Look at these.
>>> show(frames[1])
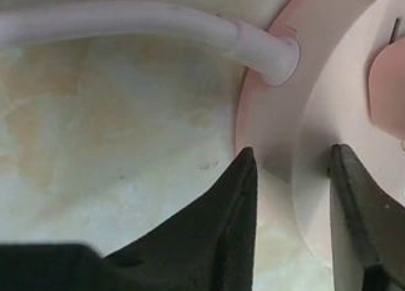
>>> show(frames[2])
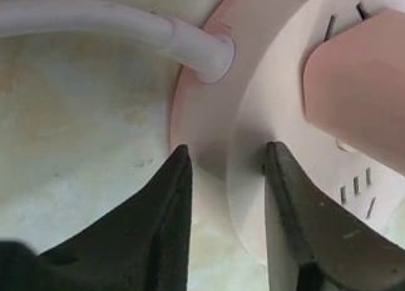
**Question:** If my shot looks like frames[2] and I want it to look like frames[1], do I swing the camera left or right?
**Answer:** left

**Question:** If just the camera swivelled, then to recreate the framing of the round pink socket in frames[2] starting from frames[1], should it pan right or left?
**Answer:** right

